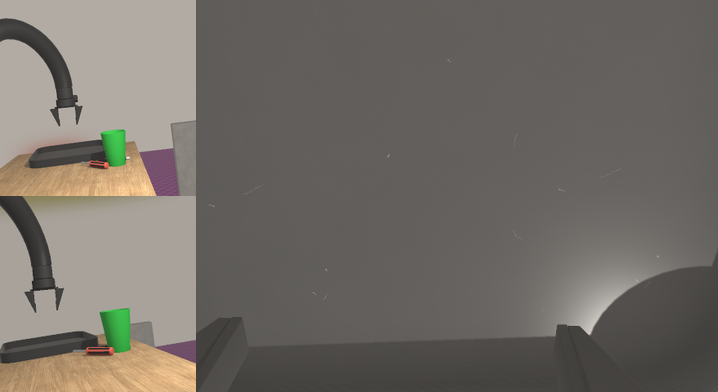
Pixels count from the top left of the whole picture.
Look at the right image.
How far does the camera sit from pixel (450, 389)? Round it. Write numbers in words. Twenty-five centimetres.
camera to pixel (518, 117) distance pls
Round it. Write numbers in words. Twenty centimetres.
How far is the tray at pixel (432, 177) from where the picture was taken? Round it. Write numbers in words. Twenty-one centimetres.
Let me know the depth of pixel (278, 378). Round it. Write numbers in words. Twenty-six centimetres.
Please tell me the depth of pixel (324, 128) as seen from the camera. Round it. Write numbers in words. Twenty-one centimetres.
